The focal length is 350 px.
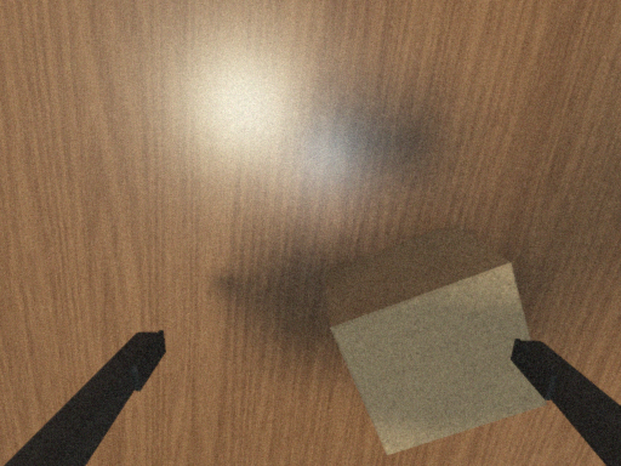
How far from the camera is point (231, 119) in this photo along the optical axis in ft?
0.463

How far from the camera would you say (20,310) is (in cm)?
16.5

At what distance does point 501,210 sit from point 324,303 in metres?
0.090

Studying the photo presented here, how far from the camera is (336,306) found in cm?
12.7

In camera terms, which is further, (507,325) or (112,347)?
(112,347)

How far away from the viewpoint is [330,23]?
132 millimetres

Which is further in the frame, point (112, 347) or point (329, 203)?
point (112, 347)

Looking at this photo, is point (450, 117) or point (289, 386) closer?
point (450, 117)

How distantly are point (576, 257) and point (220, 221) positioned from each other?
6.42 inches

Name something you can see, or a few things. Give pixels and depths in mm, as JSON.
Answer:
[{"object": "box", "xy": [431, 336], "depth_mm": 117}]

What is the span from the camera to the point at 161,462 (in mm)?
194

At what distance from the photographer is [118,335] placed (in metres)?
0.170

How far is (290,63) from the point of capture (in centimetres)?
13.5

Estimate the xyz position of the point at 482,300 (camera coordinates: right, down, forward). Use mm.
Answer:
(56, 22, 113)

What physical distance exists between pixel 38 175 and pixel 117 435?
0.139 m

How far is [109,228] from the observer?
15.4cm

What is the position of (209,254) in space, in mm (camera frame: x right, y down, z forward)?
(-46, 10, 158)

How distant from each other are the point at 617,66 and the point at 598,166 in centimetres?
3.9
